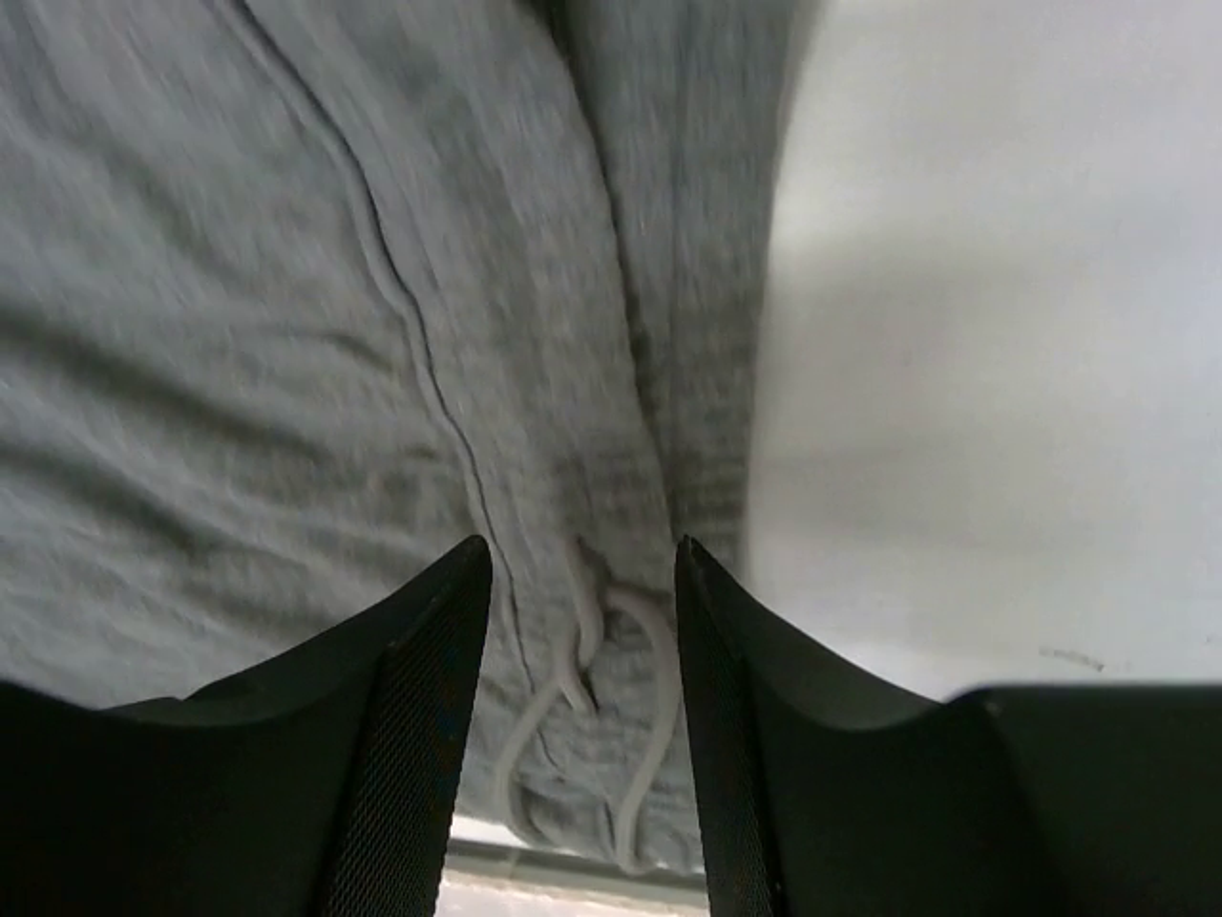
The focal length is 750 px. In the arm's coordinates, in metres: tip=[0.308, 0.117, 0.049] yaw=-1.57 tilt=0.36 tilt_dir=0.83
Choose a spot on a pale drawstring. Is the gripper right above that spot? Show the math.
Pale drawstring: at (573, 679)
Going straight down, the gripper lands at: (621, 460)
Offset right in the image ≈ -0.010 m
Offset up in the image ≈ -0.072 m
Image right, in the arm's axes = (cos(yaw), sin(yaw)) = (cos(-1.57), sin(-1.57)) = (0.001, -1.000)
Image up, in the arm's axes = (-sin(yaw), cos(yaw)) = (1.000, 0.001)
Move = offset right × image right + offset up × image up = -0.010 × (0.001, -1.000) + (-0.072) × (1.000, 0.001) = (-0.072, 0.010) m
New position = tip + move = (0.308, 0.117) + (-0.072, 0.010) = (0.236, 0.127) m
Length of the move = √((-0.072)² + 0.010²) = 0.073 m
Lined up (within 0.02 m)? 0.073 ≥ 0.02, so no
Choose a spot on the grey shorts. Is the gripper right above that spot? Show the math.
Grey shorts: at (287, 325)
Going straight down, the gripper lands at: (621, 460)
Offset right in the image ≈ -0.082 m
Offset up in the image ≈ 0.024 m
Image right, in the arm's axes = (cos(yaw), sin(yaw)) = (cos(-1.57), sin(-1.57)) = (0.001, -1.000)
Image up, in the arm's axes = (-sin(yaw), cos(yaw)) = (1.000, 0.001)
Move = offset right × image right + offset up × image up = -0.082 × (0.001, -1.000) + 0.024 × (1.000, 0.001) = (0.024, 0.082) m
New position = tip + move = (0.308, 0.117) + (0.024, 0.082) = (0.332, 0.199) m
Length of the move = √(0.024² + 0.082²) = 0.085 m
Lined up (within 0.02 m)? 0.085 ≥ 0.02, so no
